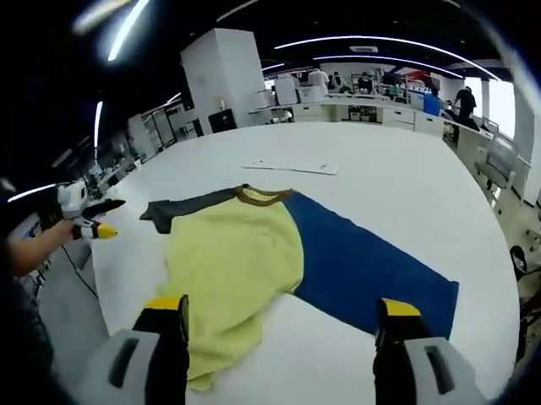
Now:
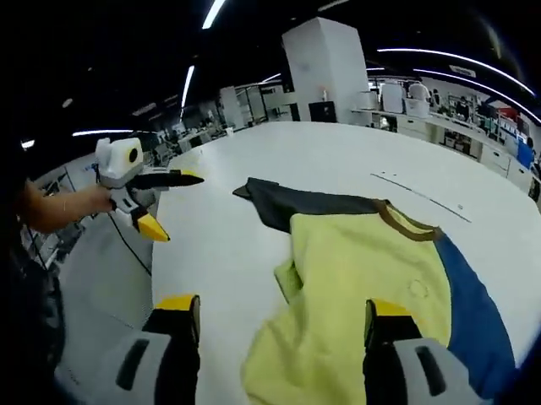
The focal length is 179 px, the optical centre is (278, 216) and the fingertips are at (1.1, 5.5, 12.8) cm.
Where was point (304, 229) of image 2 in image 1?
[181, 227]
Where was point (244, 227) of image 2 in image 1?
[148, 240]
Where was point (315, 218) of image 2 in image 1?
[188, 216]
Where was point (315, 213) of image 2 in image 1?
[188, 212]
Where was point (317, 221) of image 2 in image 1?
[189, 218]
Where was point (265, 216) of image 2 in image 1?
[161, 227]
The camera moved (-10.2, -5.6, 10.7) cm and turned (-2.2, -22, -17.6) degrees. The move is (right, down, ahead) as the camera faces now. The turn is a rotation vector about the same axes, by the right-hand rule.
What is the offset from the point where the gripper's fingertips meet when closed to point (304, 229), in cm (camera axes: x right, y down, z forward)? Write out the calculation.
In image 1: (181, 227)
Lens distortion: too large to triangulate
Estimated depth ≈ 28.8 cm
Right of the camera = (x − centre x) × depth ÷ focal length = (304 − 278) × 28.8 ÷ 179 = 4.2 cm
Down from the camera = (y − centre y) × depth ÷ focal length = (229 − 216) × 28.8 ÷ 179 = 2.1 cm
From the fingertips = (right, down, depth) − fingertips = (4.2, 2.1, 28.8) − (1.1, 5.5, 12.8) = (3.1, -3.4, 16.0) cm
Is that point where the fingertips would close? no
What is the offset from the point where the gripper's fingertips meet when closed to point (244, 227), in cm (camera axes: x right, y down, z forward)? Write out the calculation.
In image 1: (148, 240)
Lens distortion: too large to triangulate
Estimated depth ≈ 34.0 cm
Right of the camera = (x − centre x) × depth ÷ focal length = (244 − 278) × 34.0 ÷ 179 = -6.5 cm
Down from the camera = (y − centre y) × depth ÷ focal length = (227 − 216) × 34.0 ÷ 179 = 2.1 cm
From the fingertips = (right, down, depth) − fingertips = (-6.5, 2.1, 34.0) − (1.1, 5.5, 12.8) = (-7.6, -3.4, 21.2) cm
Is that point where the fingertips would close? no
